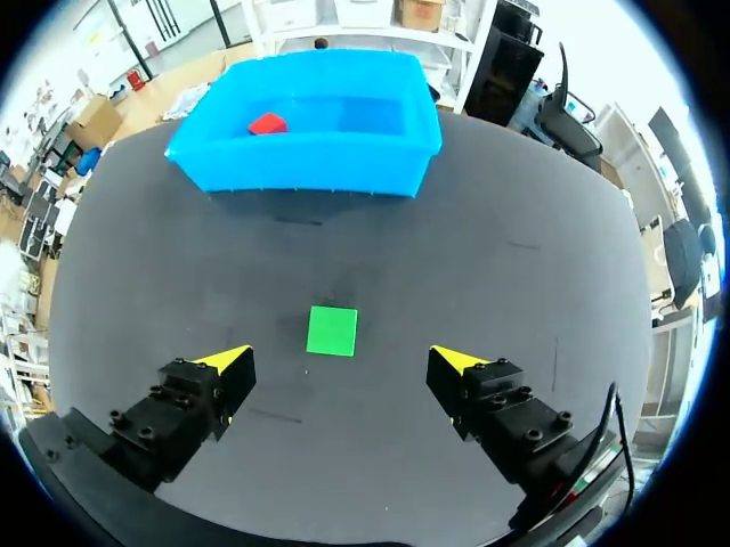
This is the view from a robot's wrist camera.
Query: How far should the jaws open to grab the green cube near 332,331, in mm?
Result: Edge to edge, the green cube near 332,331 spans 29mm.
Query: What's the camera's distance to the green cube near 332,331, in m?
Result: Relative to the camera, the green cube near 332,331 sits at a depth of 0.140m.
